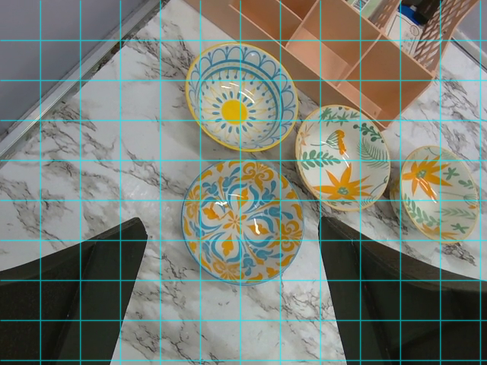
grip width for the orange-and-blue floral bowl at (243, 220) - 12 centimeters
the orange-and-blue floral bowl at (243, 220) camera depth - 33 centimeters
